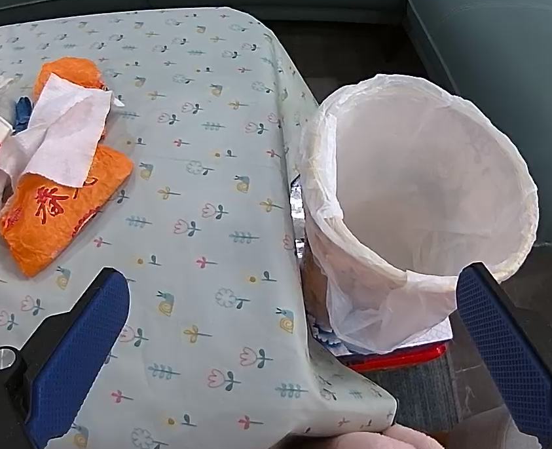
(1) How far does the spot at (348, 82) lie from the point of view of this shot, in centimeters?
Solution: 111.9 cm
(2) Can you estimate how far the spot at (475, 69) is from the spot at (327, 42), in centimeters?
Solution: 66.3 cm
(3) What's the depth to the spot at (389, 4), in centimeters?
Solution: 92.2 cm
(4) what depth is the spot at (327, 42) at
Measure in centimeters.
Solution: 120.1 cm
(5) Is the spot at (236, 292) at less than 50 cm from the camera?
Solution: Yes
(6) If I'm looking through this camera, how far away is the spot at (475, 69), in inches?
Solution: 25.5 in
